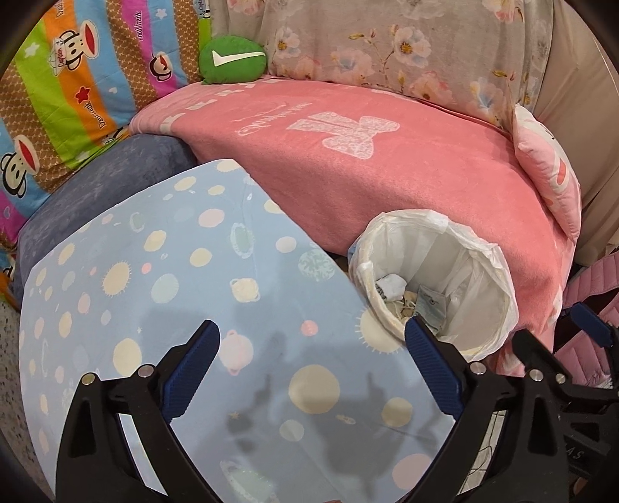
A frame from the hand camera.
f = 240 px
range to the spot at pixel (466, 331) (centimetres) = 33.5
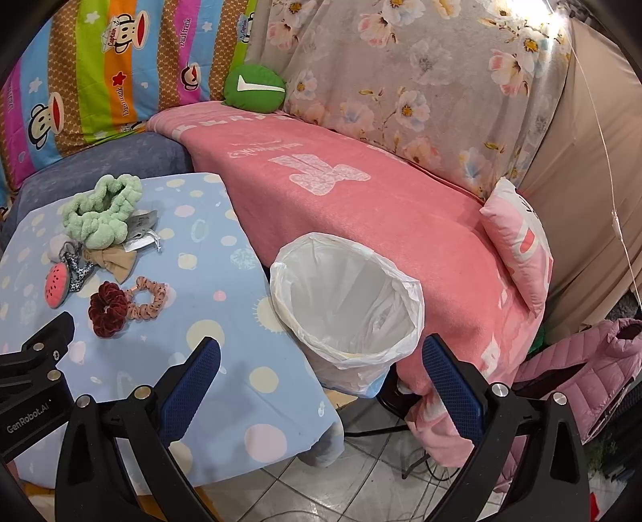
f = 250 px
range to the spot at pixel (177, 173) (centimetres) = 77.3
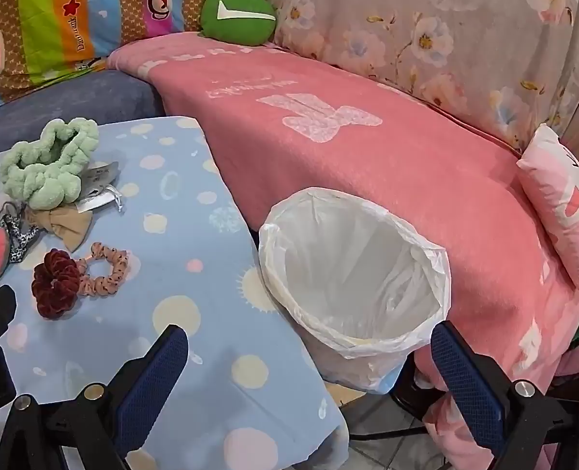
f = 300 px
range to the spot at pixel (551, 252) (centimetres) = 54.0
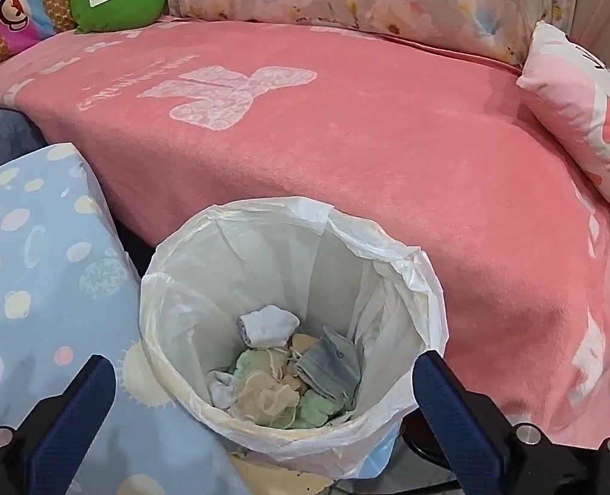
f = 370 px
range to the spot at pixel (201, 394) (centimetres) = 36.6
